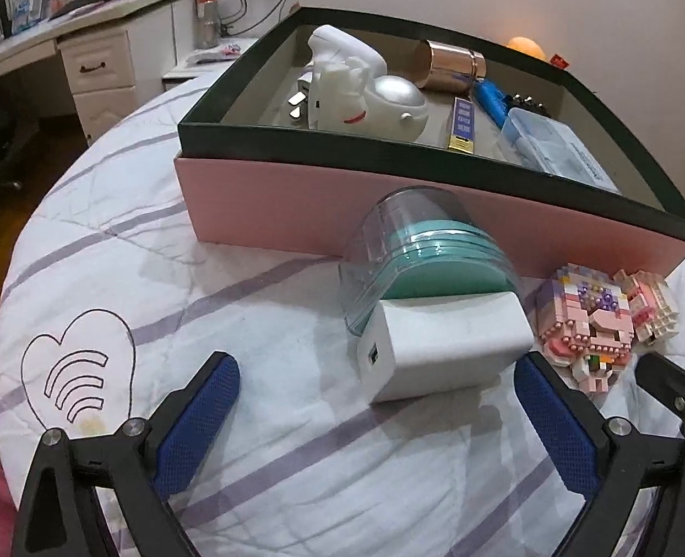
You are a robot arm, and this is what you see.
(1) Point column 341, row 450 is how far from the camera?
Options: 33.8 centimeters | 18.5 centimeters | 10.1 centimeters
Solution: 10.1 centimeters
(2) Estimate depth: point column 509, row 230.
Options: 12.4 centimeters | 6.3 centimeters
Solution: 12.4 centimeters
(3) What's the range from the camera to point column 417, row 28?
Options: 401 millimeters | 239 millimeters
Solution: 239 millimeters
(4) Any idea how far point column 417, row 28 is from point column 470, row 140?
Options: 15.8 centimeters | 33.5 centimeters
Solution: 15.8 centimeters
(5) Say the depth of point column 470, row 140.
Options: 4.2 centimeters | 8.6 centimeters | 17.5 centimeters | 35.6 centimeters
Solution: 17.5 centimeters
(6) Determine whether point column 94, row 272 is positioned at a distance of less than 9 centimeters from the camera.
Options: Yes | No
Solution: No
